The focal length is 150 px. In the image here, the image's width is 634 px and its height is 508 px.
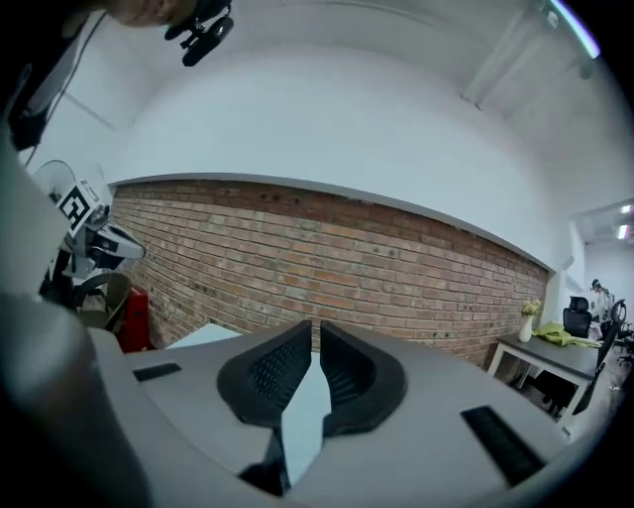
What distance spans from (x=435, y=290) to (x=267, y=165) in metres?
1.10

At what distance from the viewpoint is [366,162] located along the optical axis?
0.62 metres

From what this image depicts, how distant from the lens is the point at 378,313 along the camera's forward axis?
27.90 inches

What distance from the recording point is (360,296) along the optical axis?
0.72m

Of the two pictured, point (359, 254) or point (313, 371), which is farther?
point (359, 254)

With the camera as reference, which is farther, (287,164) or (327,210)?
(327,210)

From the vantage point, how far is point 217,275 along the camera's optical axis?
0.75 m

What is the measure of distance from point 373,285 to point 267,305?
0.55m

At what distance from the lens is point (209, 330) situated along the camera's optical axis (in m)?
0.46

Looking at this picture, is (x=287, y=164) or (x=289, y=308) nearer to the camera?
(x=287, y=164)

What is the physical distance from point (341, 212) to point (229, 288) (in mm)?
725

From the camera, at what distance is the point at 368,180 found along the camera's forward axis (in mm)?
616

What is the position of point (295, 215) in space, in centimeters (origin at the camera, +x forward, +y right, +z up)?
(75.5, -11.4, 18.3)

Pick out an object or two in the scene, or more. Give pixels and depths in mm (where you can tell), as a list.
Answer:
- small vase [527,322]
- white ceiling [337,27]
- white table [540,356]
- long brick wall [376,267]: 725 mm

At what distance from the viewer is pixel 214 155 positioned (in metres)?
0.65

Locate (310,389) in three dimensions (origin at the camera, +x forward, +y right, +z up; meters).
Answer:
(0.320, -0.020, -0.373)

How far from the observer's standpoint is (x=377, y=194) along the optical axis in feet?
2.02

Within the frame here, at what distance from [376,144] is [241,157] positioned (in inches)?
27.09
